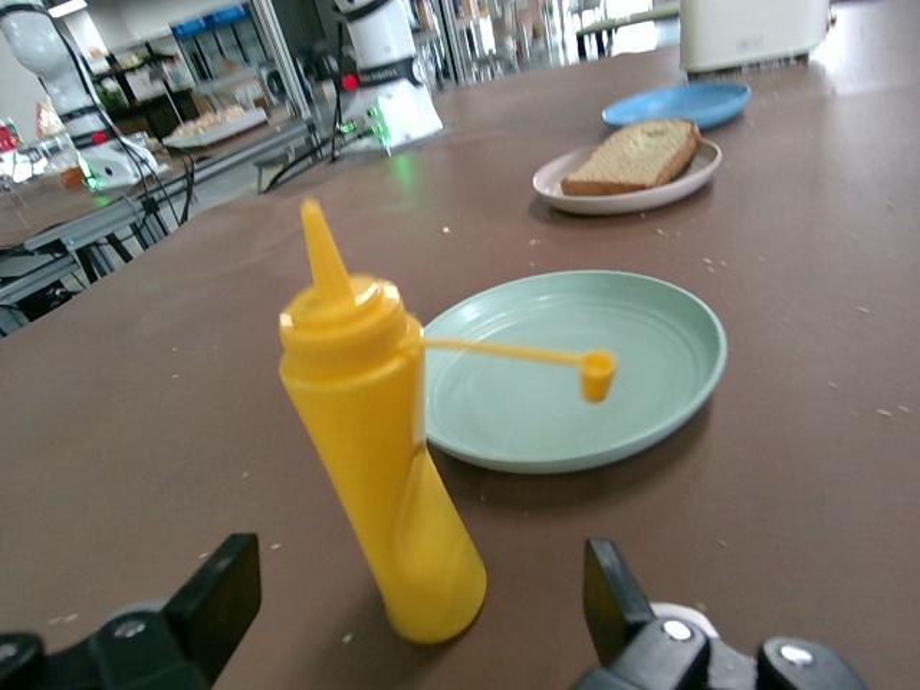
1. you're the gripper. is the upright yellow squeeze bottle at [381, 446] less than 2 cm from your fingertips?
no
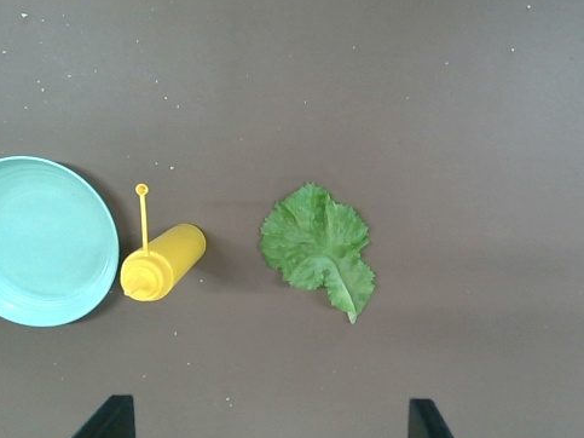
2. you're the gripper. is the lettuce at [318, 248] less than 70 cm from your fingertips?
yes
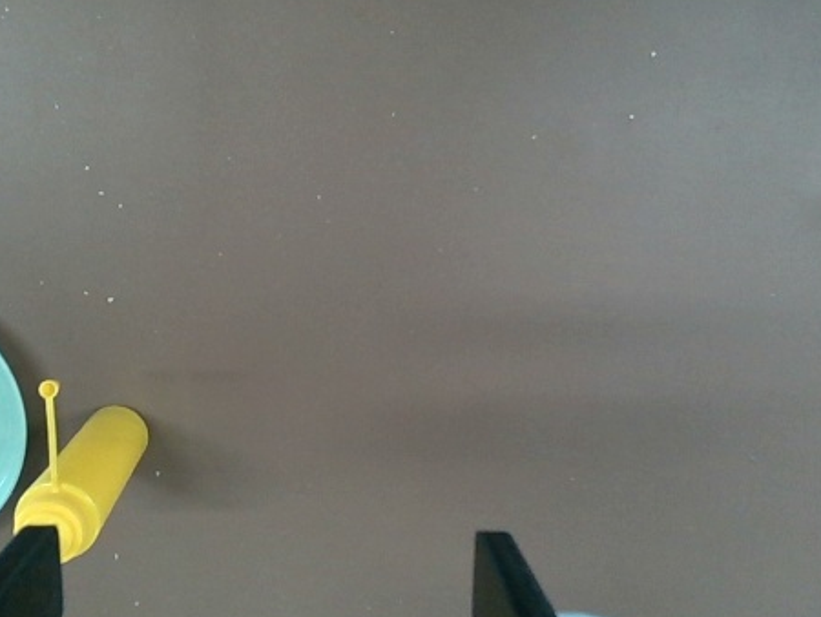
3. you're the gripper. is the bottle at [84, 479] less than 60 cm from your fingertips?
yes
